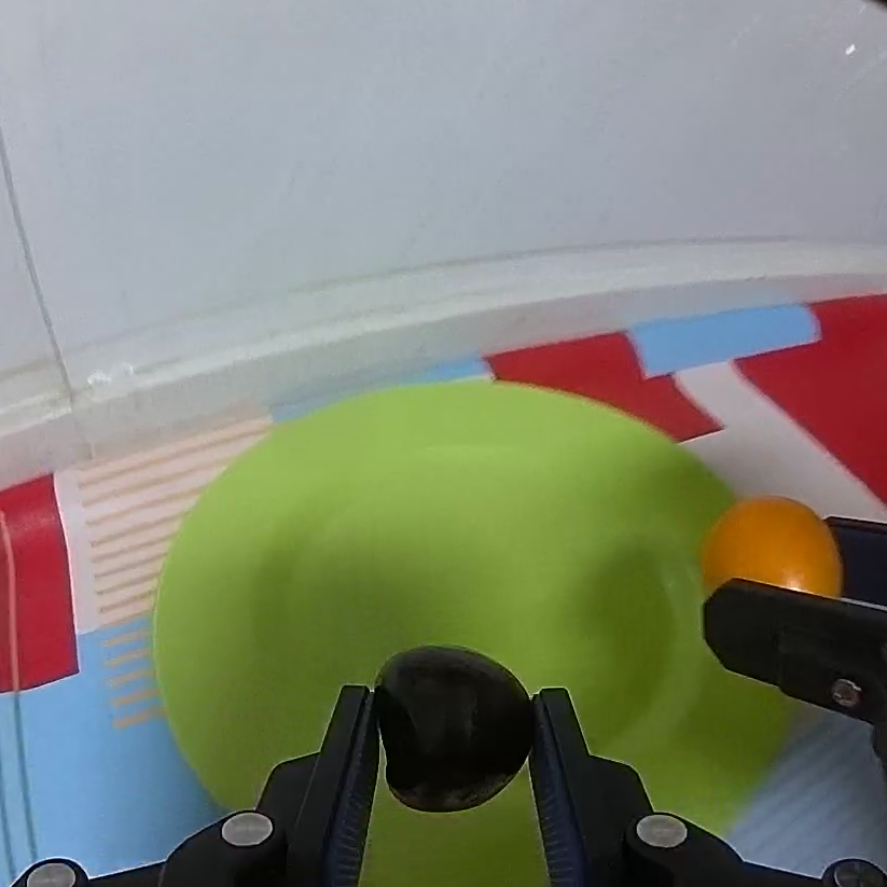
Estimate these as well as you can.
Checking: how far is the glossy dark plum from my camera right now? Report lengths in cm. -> roughly 10.1 cm
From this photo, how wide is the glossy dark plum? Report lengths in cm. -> roughly 2.6 cm
